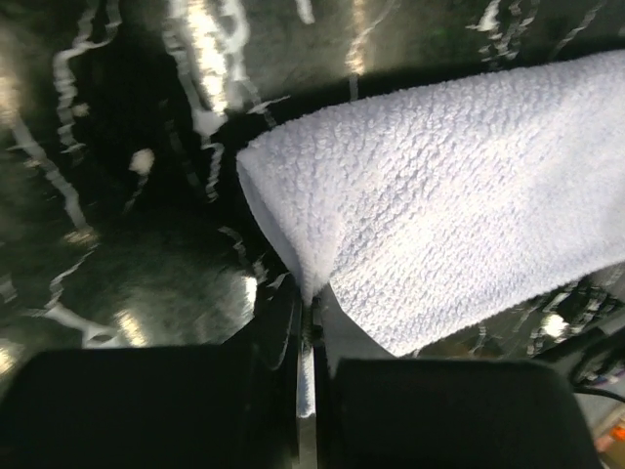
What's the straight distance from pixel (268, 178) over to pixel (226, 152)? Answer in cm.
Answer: 1.7
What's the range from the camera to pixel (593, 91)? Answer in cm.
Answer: 14.3
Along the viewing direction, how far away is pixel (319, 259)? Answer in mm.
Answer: 122
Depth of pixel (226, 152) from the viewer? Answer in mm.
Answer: 111
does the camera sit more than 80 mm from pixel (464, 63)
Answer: yes
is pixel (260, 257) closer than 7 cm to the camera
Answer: no
